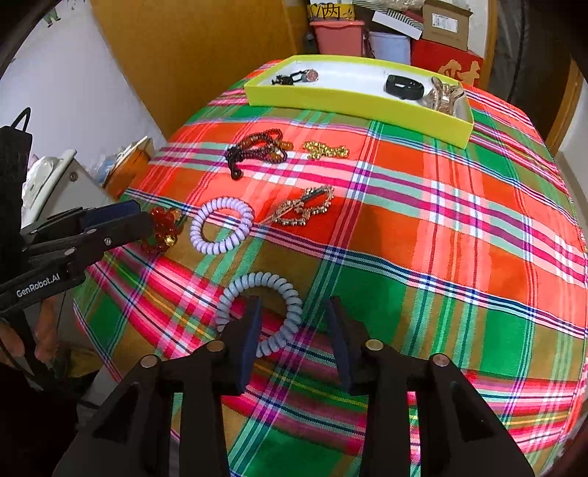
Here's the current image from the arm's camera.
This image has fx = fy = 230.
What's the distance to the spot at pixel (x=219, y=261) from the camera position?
0.16 m
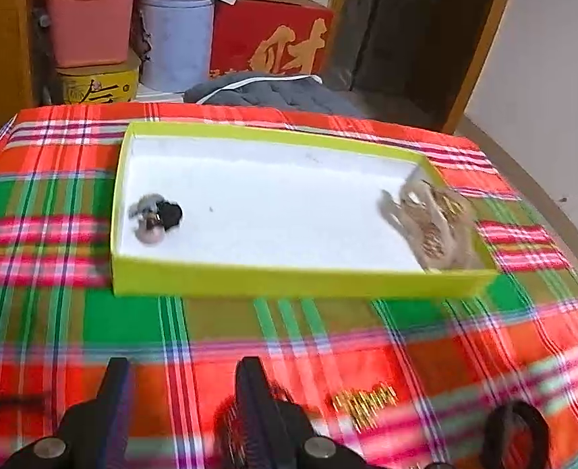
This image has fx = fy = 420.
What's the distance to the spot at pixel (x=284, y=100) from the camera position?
0.95 m
